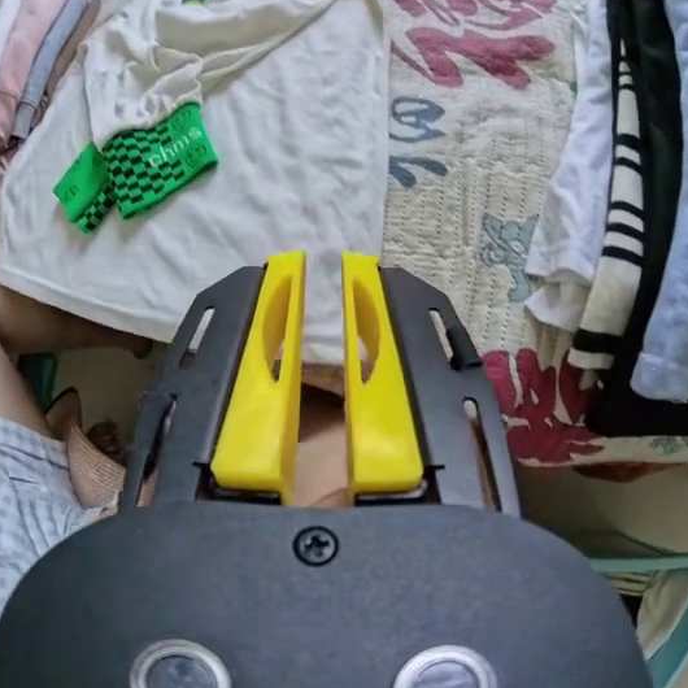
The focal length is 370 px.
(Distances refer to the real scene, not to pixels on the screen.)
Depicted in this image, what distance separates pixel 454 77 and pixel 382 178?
0.24m

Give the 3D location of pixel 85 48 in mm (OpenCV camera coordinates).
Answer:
(-731, -790, 627)

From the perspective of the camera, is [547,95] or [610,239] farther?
[547,95]

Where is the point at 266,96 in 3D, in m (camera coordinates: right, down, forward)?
(-0.118, -0.380, 0.471)

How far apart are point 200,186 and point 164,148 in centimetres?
10.4

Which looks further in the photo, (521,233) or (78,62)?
(78,62)

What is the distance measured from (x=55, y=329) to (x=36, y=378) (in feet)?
2.81

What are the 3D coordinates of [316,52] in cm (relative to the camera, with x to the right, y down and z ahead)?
(-3.9, -46.7, 46.6)

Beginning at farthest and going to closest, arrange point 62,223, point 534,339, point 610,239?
1. point 62,223
2. point 534,339
3. point 610,239

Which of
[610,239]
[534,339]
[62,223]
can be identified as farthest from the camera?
[62,223]

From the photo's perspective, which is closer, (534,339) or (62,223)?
(534,339)

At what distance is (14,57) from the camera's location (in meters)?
0.53

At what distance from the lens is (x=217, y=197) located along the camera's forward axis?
470 mm

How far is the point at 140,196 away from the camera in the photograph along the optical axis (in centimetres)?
47.3

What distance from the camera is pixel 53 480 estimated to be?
67.7 cm

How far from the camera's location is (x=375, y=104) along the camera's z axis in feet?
1.49

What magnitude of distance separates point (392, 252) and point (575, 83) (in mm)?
408

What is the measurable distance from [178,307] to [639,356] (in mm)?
540

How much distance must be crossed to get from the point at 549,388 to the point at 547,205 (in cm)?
22.4

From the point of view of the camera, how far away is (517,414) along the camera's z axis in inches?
17.22

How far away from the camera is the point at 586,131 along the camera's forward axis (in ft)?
1.19

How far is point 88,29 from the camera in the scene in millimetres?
723

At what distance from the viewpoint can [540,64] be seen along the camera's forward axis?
1.386 feet
